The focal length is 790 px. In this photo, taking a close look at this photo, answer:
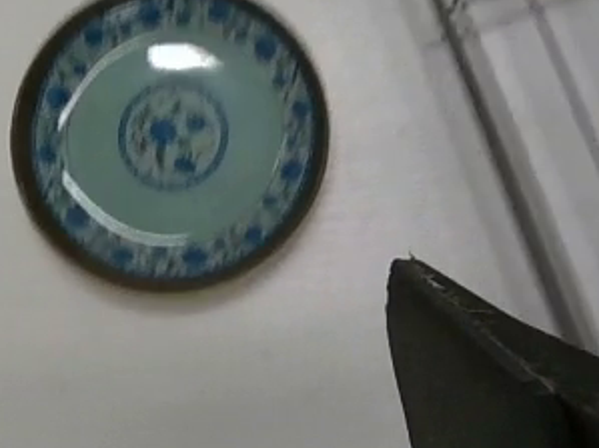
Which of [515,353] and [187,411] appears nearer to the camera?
[515,353]

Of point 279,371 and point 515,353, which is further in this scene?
point 279,371

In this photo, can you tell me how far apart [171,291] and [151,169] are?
0.060 meters

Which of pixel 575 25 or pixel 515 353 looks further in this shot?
pixel 575 25

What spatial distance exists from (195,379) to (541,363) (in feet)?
0.941

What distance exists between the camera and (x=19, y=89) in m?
0.374

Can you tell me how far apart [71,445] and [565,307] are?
0.235 meters

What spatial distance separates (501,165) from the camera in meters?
0.376

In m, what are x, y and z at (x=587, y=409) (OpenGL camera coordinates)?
(0.028, -0.018, -0.082)

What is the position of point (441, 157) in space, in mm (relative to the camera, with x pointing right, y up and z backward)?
(65, 31, -376)

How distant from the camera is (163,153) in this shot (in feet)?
1.240

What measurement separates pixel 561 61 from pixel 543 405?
325 millimetres

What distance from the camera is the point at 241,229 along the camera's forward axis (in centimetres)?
37.3

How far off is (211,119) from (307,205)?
6.3 centimetres

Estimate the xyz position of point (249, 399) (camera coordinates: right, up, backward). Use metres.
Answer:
(-0.024, -0.080, -0.366)

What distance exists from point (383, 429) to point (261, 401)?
5.6 cm

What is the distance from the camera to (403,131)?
0.378 m

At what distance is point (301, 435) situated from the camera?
364 millimetres

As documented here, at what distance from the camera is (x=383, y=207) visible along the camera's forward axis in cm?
37.4

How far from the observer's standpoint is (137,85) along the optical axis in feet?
1.253

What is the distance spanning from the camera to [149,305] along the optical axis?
37.1 centimetres
